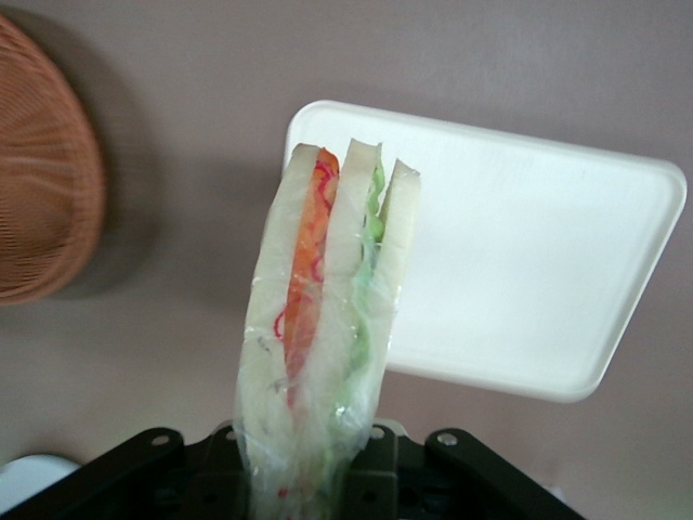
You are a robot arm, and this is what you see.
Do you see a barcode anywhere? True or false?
False.
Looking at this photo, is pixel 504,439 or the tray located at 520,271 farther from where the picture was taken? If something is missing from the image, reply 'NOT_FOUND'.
Pixel 504,439.
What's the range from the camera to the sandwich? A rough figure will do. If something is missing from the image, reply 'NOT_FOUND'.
11 cm.
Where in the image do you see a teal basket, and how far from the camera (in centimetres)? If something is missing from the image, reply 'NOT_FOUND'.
NOT_FOUND
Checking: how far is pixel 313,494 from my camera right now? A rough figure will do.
9 cm.
